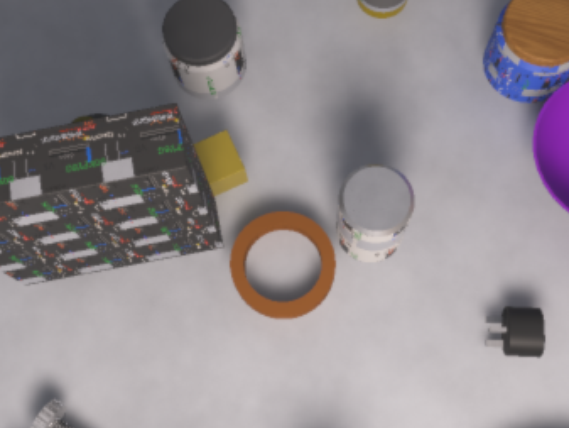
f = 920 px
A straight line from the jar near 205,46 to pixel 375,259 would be 10.3 inches long.
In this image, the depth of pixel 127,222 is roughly 30.3 inches.
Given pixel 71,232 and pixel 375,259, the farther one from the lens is pixel 375,259.
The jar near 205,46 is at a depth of 34.4 inches.
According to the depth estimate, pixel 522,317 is 34.1 inches from the camera.
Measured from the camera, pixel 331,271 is 35.2 inches away.
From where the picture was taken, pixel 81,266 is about 35.1 inches away.
